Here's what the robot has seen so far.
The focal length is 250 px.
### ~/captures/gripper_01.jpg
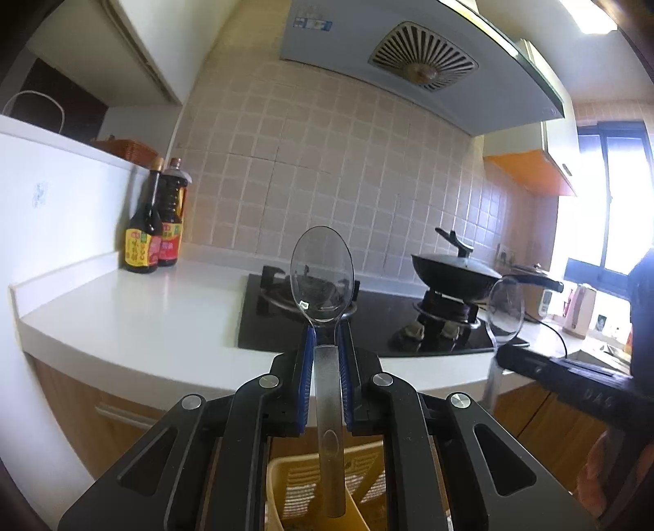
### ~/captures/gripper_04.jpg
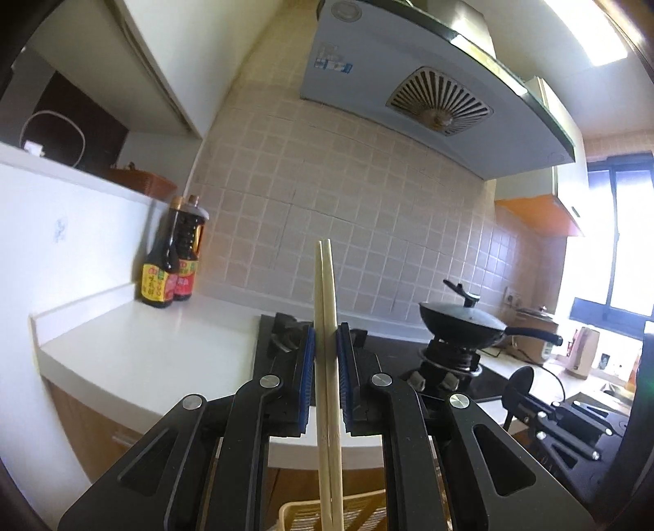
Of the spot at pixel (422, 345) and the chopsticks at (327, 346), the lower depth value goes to the chopsticks at (327, 346).
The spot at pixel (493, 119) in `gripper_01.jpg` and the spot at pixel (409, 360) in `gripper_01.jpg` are 97.2cm apart.
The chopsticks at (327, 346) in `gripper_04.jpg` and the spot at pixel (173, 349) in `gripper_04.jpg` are 36.9cm apart.
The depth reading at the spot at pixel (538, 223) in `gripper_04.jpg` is 97.3cm.
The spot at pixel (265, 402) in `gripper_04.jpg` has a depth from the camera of 7.2cm.
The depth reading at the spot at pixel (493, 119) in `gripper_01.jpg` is 69.7cm.
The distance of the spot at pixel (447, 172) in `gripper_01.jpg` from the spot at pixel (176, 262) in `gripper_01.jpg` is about 103.9cm.
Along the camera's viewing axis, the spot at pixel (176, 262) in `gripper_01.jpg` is 63.4cm out.
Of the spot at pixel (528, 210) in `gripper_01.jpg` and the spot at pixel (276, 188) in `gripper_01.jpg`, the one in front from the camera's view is the spot at pixel (276, 188) in `gripper_01.jpg`.
